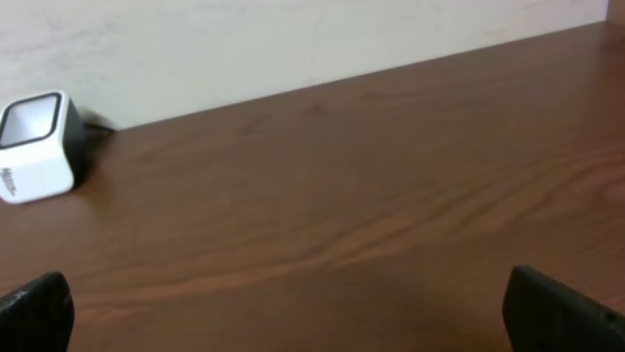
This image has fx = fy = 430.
Prompt: Is distance camera to the spot at pixel (17, 314) smaller than 100 mm?
a: No b: Yes
Response: b

Prompt: Checking: how far is the spot at pixel (319, 121) from my camera right now?
a: 278 mm b: 88 mm c: 494 mm d: 157 mm
Response: c

Prompt: For the log: distance between the spot at pixel (475, 312) and the spot at pixel (332, 308)?
a: 173 mm b: 87 mm c: 43 mm
Response: b

Prompt: Which lies at the greater depth: the spot at pixel (5, 283) or the spot at pixel (592, 38)?
a: the spot at pixel (592, 38) b: the spot at pixel (5, 283)
Response: a

Prompt: Tell me how far into the scene the spot at pixel (598, 157) sits, measured from the camera.
a: 1704 mm b: 3677 mm c: 790 mm d: 366 mm
Response: d

Prompt: Tell me how far it is between the spot at pixel (5, 283) and the spot at pixel (319, 121).
a: 346 mm b: 720 mm
Response: a

